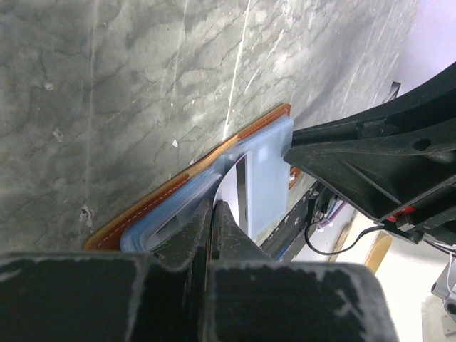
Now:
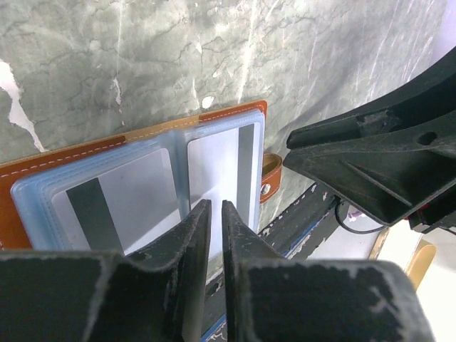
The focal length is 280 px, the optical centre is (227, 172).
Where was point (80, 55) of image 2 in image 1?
[44, 197]
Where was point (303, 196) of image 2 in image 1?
[276, 229]
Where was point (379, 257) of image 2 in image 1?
[343, 248]
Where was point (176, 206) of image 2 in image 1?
hidden
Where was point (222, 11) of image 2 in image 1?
[199, 101]
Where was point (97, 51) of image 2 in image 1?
[64, 187]
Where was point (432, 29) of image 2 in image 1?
[398, 47]
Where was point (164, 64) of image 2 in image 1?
[139, 171]
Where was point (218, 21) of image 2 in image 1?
[195, 111]
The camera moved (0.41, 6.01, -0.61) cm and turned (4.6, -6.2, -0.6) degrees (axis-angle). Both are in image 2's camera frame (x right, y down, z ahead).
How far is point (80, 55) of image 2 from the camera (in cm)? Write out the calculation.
In image 1: (44, 197)
Lens distortion: small
With the camera's turn undone = (44, 197) rotated by (-4.6, 6.2, 0.6) degrees = (83, 216)
Parallax in y = 216 − 55 = 161 px
Pixels from centre = 216 − 172 = 44 px
Depth = (focal length × move down − pixels from centre × move ahead) ÷ parallax = (280 × 6.01 − 44 × (-0.61)) ÷ 161 = (1682.8 − (-26.84)) ÷ 161 = 1709.64 ÷ 161 = 10.6 cm
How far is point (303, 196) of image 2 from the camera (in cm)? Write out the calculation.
In image 1: (276, 229)
Lens distortion: small
With the camera's turn undone = (276, 229) rotated by (-4.6, 6.2, 0.6) degrees = (309, 255)
Parallax in y = 255 − 196 = 59 px
Pixels from centre = 255 − 172 = 83 px
Depth = (focal length × move down − pixels from centre × move ahead) ÷ parallax = (280 × 6.01 − 83 × (-0.61)) ÷ 59 = (1682.8 − (-50.63)) ÷ 59 = 1733.43 ÷ 59 = 29.4 cm
